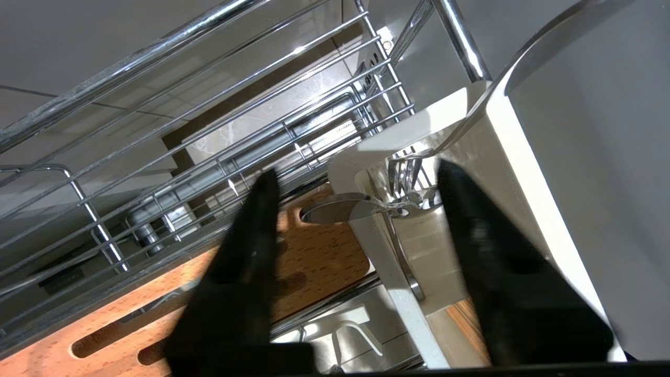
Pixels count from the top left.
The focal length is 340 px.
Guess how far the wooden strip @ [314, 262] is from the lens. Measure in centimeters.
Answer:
14.7 centimeters
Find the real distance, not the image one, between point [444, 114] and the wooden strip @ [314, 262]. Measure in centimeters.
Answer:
8.1 centimeters
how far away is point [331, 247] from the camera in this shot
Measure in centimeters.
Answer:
14.6 centimeters
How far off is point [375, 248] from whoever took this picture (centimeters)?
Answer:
14.4 centimeters
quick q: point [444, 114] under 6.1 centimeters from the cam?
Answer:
no
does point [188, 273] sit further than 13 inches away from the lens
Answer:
no
